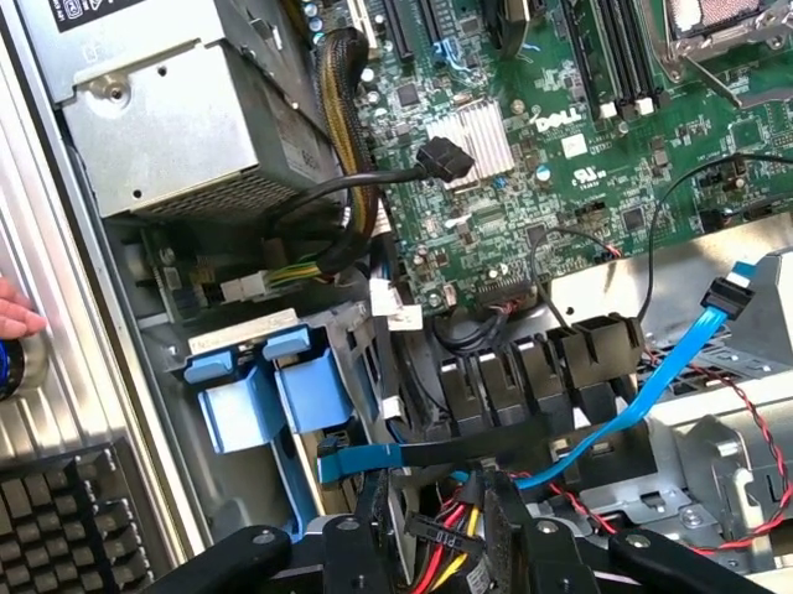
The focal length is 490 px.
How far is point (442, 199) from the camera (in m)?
0.309
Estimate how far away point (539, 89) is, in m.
0.297
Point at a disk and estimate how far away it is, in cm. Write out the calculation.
Pixel: (263, 399)
Opposite edges: (232, 382), (254, 447)
Span in pixels = sqrt((254 - 232)**2 + (447 - 382)**2) = 69 px
Physical span ~ 2.7 cm
Distance = focal length * physical span / span in pixels = 490 * 2.7 / 69 = 19.2 cm
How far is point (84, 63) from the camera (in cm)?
16.9
